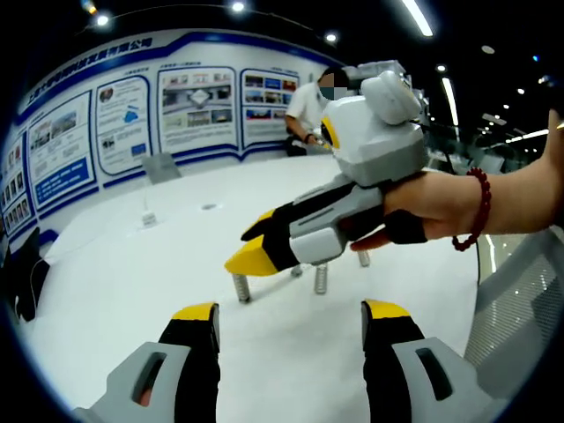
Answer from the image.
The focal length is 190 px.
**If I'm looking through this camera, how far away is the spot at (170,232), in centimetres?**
36.4 centimetres

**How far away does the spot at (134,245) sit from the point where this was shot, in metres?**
0.308 metres

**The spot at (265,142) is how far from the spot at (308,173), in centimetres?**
180.7 centimetres

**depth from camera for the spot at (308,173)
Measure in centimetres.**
84.3 centimetres

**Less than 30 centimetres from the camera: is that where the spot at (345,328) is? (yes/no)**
yes

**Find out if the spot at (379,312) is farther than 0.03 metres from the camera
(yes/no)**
yes

